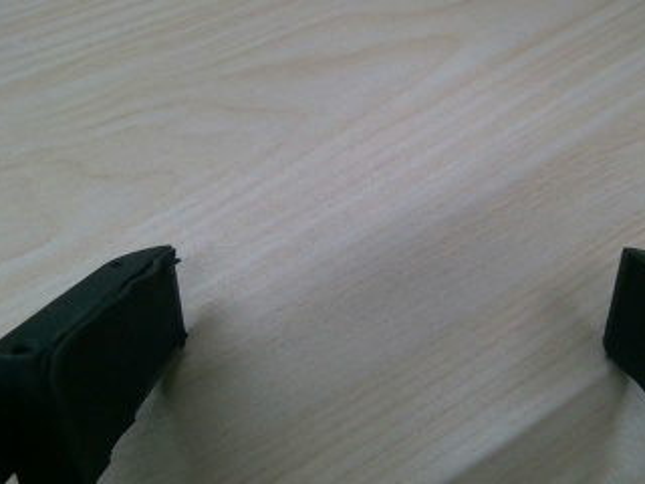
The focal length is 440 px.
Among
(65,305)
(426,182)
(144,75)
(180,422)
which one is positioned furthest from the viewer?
(144,75)

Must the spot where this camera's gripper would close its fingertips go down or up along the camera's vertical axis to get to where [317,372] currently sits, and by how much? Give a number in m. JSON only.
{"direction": "down", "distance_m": 0.020}

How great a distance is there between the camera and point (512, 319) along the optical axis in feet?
0.314

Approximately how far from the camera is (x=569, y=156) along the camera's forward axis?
114 millimetres

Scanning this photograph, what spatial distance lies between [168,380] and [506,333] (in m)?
0.075

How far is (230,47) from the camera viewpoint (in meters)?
0.140

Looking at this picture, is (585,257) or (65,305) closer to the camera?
(65,305)

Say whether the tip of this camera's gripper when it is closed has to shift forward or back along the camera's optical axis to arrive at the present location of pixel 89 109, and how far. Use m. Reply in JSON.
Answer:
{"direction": "forward", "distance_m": 0.020}

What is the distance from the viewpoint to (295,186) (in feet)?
0.379

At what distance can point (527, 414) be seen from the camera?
8.7cm

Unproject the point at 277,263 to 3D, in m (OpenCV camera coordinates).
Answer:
(-0.011, 0.005, 0.106)

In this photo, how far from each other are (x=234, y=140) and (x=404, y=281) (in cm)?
6.1

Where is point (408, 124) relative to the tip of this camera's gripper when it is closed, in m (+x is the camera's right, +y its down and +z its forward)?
(0.006, -0.041, 0.010)

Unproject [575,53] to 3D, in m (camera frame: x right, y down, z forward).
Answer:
(0.079, -0.059, 0.130)

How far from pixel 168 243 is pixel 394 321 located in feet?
0.192

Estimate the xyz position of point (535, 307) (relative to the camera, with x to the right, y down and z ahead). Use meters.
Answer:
(0.049, 0.015, 0.097)

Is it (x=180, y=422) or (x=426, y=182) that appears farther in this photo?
(x=426, y=182)

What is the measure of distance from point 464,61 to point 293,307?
0.092 metres

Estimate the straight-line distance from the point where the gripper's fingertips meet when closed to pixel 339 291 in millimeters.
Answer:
18

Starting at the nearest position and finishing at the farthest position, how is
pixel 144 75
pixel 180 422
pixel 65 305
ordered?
pixel 65 305 → pixel 180 422 → pixel 144 75

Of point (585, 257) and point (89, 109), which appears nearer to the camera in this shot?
point (585, 257)

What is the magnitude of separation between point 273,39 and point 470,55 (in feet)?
0.205

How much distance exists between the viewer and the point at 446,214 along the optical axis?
109mm

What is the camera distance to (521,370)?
0.091 meters

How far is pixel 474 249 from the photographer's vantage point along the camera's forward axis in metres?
0.104

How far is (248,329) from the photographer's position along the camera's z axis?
0.328ft
